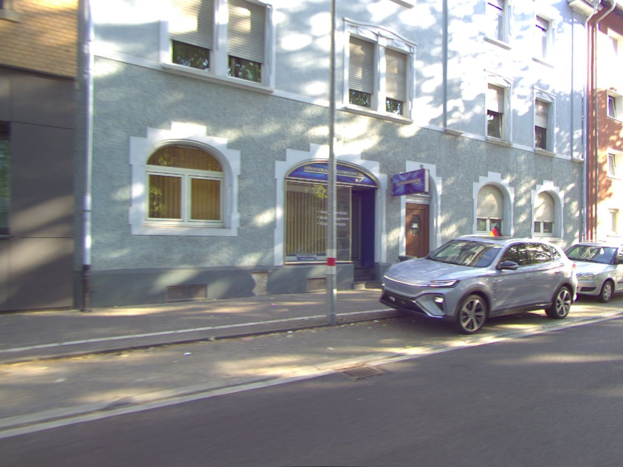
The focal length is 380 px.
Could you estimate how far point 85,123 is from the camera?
7701mm

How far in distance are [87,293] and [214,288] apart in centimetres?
246

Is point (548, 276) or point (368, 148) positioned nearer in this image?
point (548, 276)

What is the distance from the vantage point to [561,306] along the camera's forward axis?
7.88m

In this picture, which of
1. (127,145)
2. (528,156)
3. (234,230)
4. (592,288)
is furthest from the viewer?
(528,156)

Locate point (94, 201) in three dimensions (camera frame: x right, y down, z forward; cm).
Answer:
(-432, -62, 779)

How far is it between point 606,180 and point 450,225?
36.0ft

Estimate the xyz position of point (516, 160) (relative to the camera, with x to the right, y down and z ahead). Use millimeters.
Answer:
(7901, -2692, 14498)

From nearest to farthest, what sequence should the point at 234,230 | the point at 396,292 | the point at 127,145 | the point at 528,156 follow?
the point at 396,292 < the point at 127,145 < the point at 234,230 < the point at 528,156

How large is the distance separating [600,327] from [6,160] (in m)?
11.0

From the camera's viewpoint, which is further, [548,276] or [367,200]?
[367,200]

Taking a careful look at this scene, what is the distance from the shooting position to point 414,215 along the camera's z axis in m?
12.4

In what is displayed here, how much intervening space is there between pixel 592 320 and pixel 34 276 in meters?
10.6

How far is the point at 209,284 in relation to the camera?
880cm

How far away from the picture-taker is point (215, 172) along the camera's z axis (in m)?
9.20

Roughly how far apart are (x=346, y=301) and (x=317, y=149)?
4.05 meters

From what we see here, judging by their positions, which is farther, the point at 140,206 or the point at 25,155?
the point at 140,206

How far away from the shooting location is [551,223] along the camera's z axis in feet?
52.6

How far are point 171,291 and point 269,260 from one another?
2364mm

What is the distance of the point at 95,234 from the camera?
7833 millimetres

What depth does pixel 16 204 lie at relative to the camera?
23.2 ft

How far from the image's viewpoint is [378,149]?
37.0 feet

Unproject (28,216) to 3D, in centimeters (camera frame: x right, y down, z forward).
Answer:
(-513, -30, 717)
